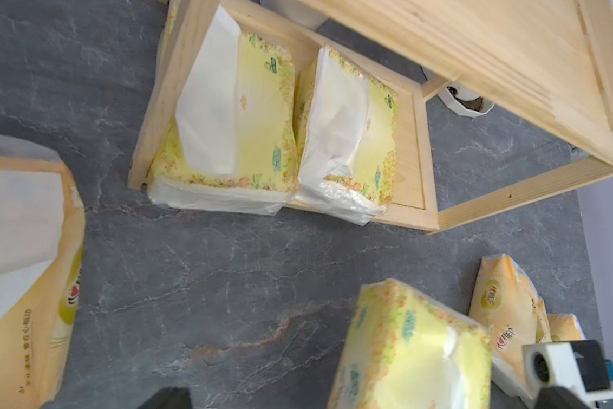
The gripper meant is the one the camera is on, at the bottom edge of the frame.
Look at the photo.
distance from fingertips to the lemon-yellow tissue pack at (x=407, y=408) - 5.0 in
